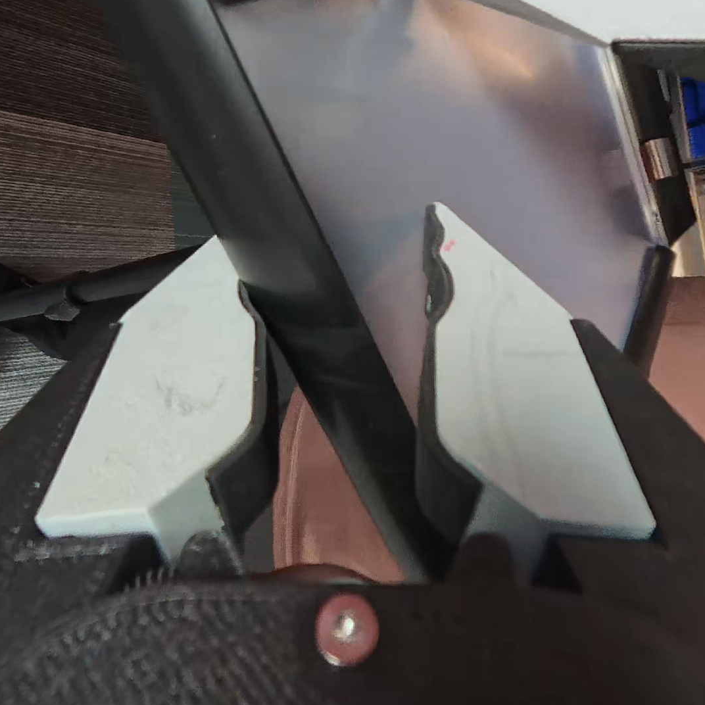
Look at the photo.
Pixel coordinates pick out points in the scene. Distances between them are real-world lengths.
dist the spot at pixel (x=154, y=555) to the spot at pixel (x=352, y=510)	0.393 m
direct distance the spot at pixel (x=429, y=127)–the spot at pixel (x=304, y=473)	0.387 m
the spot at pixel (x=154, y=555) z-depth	0.069 m
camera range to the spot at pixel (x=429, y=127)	0.149 m
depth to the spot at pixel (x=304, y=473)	0.492 m
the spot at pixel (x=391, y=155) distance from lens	0.136 m
